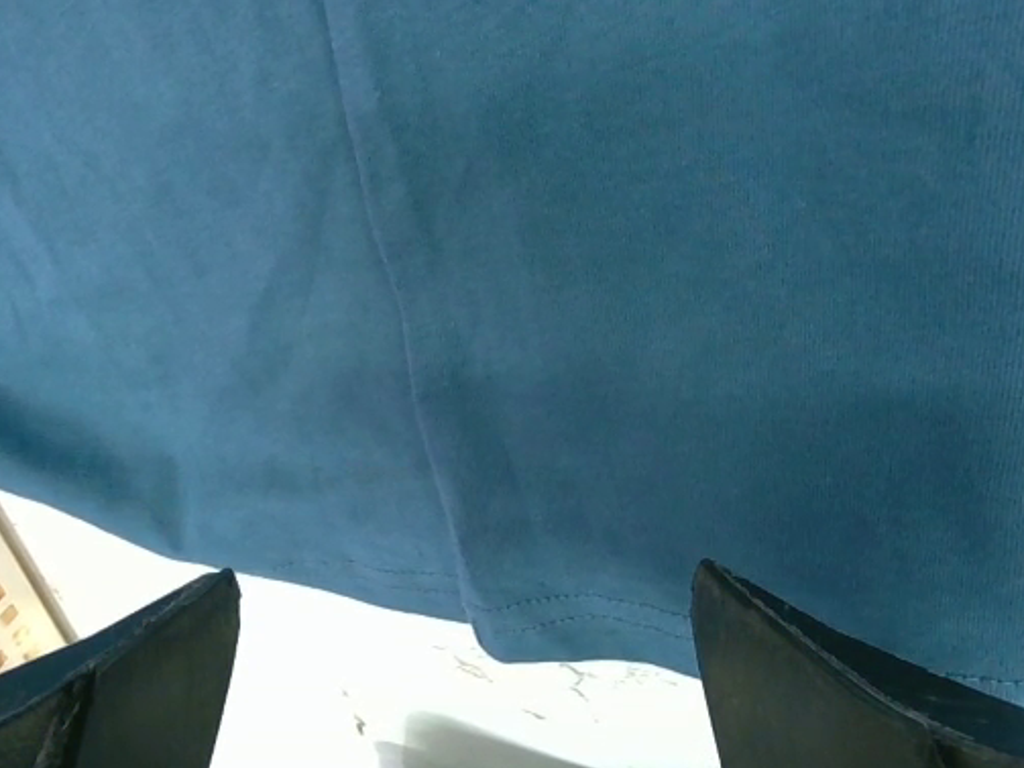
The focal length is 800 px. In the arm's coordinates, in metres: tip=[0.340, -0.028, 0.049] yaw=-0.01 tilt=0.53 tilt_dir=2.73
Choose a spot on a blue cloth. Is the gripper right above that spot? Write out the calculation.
Blue cloth: at (489, 310)
Where the gripper would land: (544, 478)
Error right in the picture ≈ -0.014 m
Error up in the picture ≈ 0.036 m
Picture right, in the arm's axes = (cos(yaw), sin(yaw)) = (cos(-0.01), sin(-0.01)) = (1.000, -0.010)
Picture up, in the arm's axes = (-sin(yaw), cos(yaw)) = (0.010, 1.000)
Move = error right × picture right + error up × picture up = -0.014 × (1.000, -0.010) + 0.036 × (0.010, 1.000) = (-0.014, 0.036) m
Target = tip + move = (0.340, -0.028) + (-0.014, 0.036) = (0.326, 0.008) m
Distance to move = √((-0.014)² + 0.036²) = 0.039 m
Lined up (within 0.02 m)? 0.039 ≥ 0.02, so no
